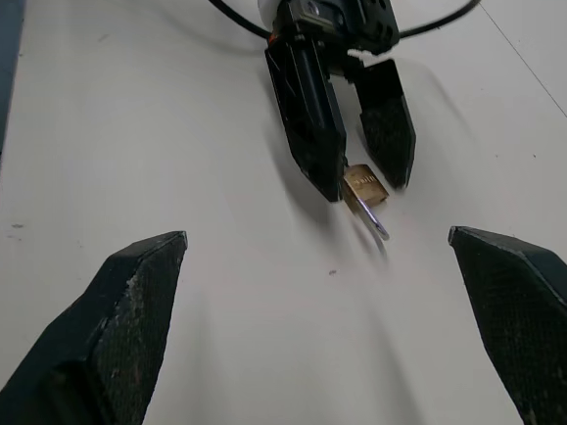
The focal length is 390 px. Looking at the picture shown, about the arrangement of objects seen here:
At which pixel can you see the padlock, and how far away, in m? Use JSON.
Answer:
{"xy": [362, 184], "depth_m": 0.215}

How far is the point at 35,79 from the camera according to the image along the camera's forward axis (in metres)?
0.213

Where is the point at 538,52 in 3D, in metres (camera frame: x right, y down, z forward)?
(0.224, -0.141, 0.336)

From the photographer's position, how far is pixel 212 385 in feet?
0.506

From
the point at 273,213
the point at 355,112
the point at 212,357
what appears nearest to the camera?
the point at 212,357

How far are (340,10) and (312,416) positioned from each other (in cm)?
18.5

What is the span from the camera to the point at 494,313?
8.3cm

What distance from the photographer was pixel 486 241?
0.283 ft

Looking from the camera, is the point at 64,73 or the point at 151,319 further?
the point at 64,73

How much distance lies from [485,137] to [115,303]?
272 mm

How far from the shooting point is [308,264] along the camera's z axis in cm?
19.3

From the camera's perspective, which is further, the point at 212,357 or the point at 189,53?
the point at 189,53

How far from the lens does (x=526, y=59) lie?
1.072 ft

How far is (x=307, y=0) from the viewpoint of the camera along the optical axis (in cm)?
18.0

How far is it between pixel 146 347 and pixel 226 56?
0.709 feet

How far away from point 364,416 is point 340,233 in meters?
0.086

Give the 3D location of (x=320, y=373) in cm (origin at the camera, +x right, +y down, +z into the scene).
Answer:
(1.6, 7.0, 16.8)

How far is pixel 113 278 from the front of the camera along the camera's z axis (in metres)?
0.070
